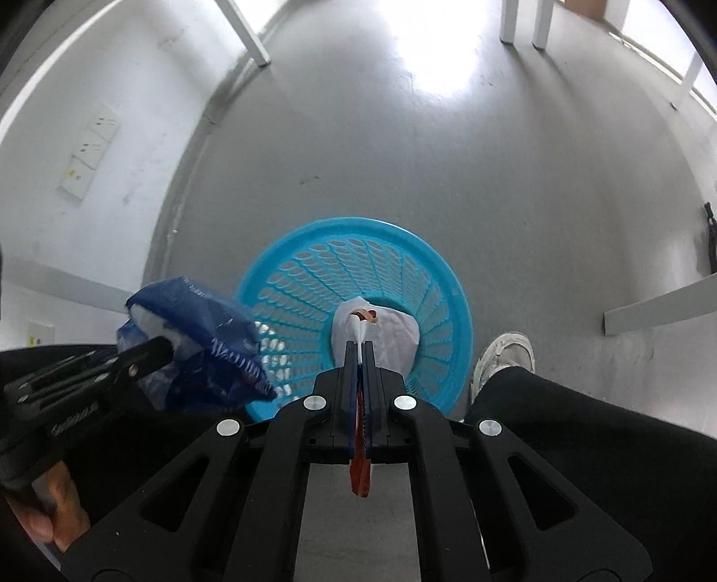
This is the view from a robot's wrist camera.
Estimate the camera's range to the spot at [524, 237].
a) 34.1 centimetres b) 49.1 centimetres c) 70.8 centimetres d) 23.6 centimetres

b

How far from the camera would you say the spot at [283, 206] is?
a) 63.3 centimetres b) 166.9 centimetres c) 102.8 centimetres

a

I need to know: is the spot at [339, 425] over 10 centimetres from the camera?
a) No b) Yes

a

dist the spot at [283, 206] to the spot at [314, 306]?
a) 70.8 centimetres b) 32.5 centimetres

b

